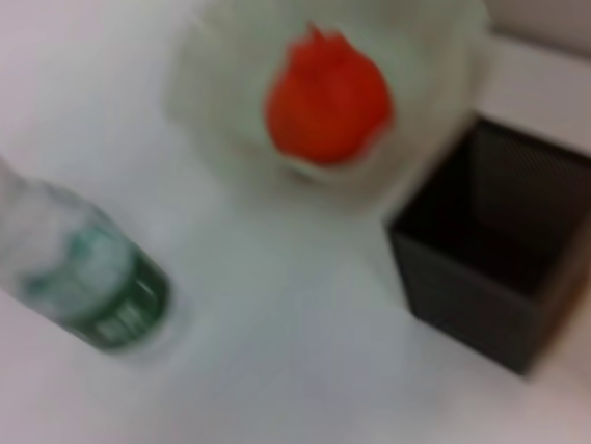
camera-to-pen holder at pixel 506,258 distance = 37 centimeters.
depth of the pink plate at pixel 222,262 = No pink plate in this image.
